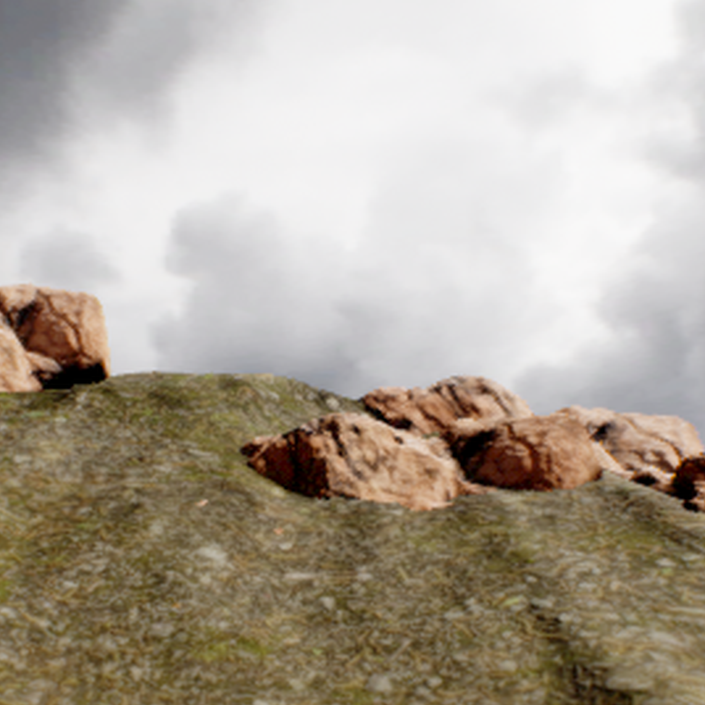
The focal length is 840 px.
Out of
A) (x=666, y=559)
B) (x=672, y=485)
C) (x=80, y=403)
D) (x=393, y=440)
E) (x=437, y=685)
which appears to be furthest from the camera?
(x=80, y=403)

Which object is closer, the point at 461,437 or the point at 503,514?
the point at 503,514

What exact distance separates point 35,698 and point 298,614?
1260 cm

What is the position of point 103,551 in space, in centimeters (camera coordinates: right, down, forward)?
(-1368, 1111, 4451)

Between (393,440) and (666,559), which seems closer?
(666,559)

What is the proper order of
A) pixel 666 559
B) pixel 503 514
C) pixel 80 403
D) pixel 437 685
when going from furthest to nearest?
1. pixel 80 403
2. pixel 503 514
3. pixel 666 559
4. pixel 437 685

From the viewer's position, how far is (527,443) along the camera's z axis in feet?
192

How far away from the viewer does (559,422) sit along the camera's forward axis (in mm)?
59465

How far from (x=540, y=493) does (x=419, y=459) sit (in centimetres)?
889

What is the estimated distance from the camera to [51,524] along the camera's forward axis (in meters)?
48.3

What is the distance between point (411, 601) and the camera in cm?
3910

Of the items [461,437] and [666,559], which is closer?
[666,559]

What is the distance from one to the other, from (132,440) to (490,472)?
28207 mm

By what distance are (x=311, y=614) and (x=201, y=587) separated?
19.0ft

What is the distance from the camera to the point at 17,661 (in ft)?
109

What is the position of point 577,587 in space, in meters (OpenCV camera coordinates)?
(10.37, 11.18, 38.47)

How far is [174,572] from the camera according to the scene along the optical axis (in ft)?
136

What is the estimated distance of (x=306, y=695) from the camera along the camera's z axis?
31045mm

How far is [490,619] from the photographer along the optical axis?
3614 cm

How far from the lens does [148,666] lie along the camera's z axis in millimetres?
33213

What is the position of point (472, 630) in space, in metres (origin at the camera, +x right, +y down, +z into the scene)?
(5.13, 12.23, 35.47)

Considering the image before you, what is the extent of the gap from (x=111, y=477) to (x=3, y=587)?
18108 millimetres

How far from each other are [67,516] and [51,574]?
852 cm
